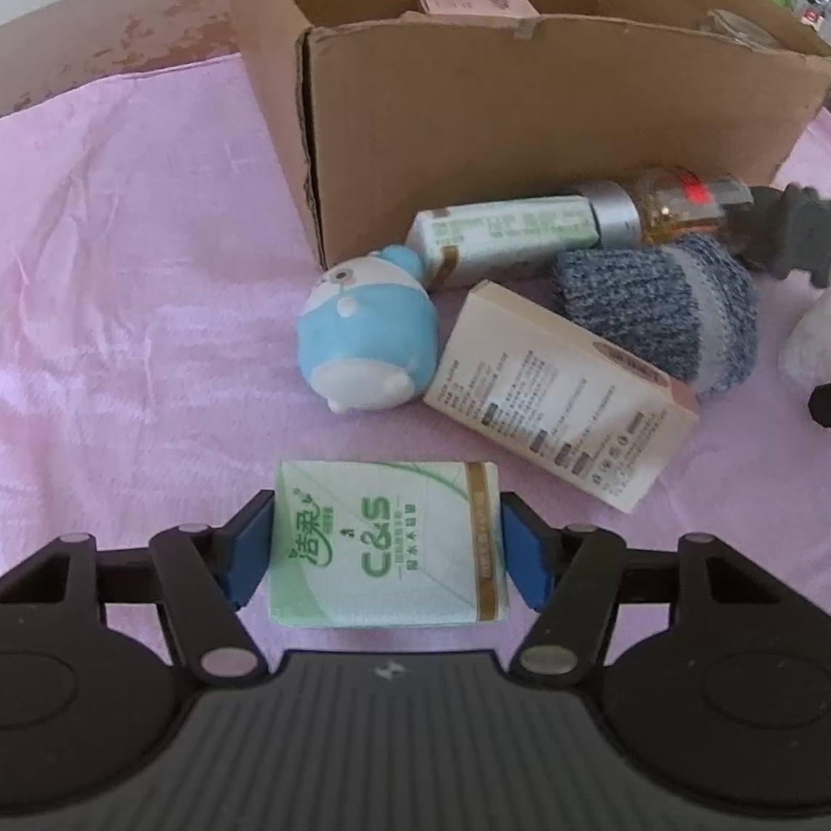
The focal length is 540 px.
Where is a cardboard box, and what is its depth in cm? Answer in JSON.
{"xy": [393, 119], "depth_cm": 15.4}
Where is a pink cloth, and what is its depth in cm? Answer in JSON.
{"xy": [65, 342], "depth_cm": 19.0}
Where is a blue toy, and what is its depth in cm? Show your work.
Position in the image: (368, 326)
Opposite edges: (346, 261), (387, 408)
Size in the image = √((387 − 346)² + (408 − 261)²) = 153 px
Real size ≈ 4.7 cm
Depth = focal length × real size / size in the image = 540 × 4.7 / 153 = 16.6 cm
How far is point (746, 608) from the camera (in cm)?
6.2
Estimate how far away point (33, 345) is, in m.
0.19
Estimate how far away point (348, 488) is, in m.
0.14
